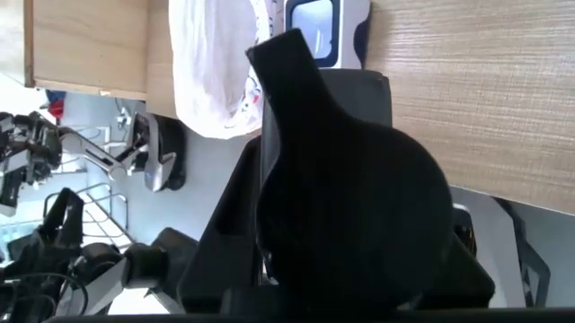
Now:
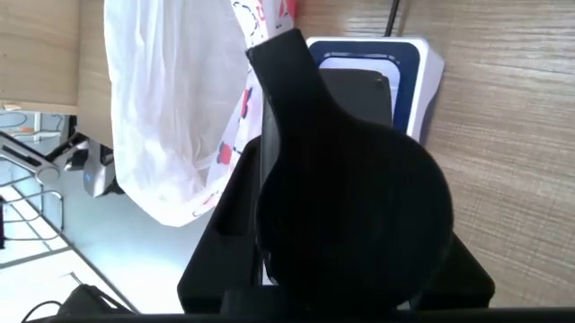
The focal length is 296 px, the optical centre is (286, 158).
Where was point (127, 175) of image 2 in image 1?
[183, 113]
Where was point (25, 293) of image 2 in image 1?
hidden
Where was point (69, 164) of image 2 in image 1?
[133, 166]
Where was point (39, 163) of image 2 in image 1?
[112, 163]
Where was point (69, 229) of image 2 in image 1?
[132, 227]
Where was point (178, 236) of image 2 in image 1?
hidden
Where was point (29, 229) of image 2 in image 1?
[99, 229]
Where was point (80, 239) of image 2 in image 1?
[141, 235]
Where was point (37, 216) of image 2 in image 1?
[106, 218]
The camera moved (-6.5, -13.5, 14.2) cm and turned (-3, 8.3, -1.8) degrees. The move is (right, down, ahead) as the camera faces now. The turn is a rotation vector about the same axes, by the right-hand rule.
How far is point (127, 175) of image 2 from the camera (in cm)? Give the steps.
Same point in image 1: (183, 113)
Lens distortion: small
With the camera's turn undone = (183, 113) rotated by (3, -8.3, 1.8) degrees = (133, 89)
Parallax in y = 89 − 175 = -86 px
Pixels from centre = 89 − 158 = -69 px
Depth = (focal length × move down − pixels from centre × move ahead) ÷ parallax = (296 × (-13.5) − (-69) × 14.2) ÷ (-86) = (-3996 − (-979.8)) ÷ (-86) = -3016.2 ÷ (-86) = 35.1 cm
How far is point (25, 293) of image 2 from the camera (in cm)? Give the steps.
Same point in image 1: hidden, so can't triangulate
Estimated depth ≈ 228.6 cm
